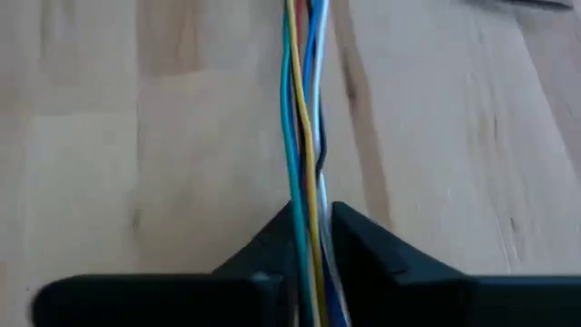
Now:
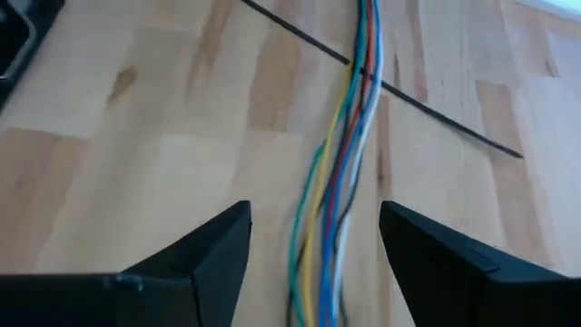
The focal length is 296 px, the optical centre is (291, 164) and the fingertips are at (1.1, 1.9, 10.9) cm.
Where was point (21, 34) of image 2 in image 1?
out of view
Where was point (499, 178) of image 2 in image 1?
[535, 47]
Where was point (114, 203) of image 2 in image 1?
out of view
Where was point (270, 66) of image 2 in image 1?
out of view
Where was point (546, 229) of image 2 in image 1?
out of view
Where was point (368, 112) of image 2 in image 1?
[319, 7]
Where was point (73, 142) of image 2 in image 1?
out of view
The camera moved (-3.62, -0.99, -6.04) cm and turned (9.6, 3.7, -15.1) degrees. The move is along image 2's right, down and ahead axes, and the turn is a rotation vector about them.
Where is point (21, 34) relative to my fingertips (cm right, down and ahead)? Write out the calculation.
In image 1: out of view, so can't triangulate
Depth by eye ~ 17.9 cm
Right of the camera ~ -16.5 cm
Down from the camera ~ -7.9 cm
Offset = (right, down, depth) - fingertips = (-16.5, -7.9, 17.9) - (1.1, 1.9, 10.9) = (-17.6, -9.8, 7.0) cm
Would closing now pinch that exact spot? no
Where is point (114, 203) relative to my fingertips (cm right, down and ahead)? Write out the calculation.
In image 1: out of view, so can't triangulate
Depth by eye ~ 16.4 cm
Right of the camera = (x - centre x) * depth / focal length = (114 - 291) * 16.4 / 296 = -9.8 cm
Down from the camera = (y - centre y) * depth / focal length = (203 - 164) * 16.4 / 296 = 2.2 cm
Offset = (right, down, depth) - fingertips = (-9.8, 2.2, 16.4) - (1.1, 1.9, 10.9) = (-10.9, 0.3, 5.5) cm
Would closing now pinch that exact spot? no
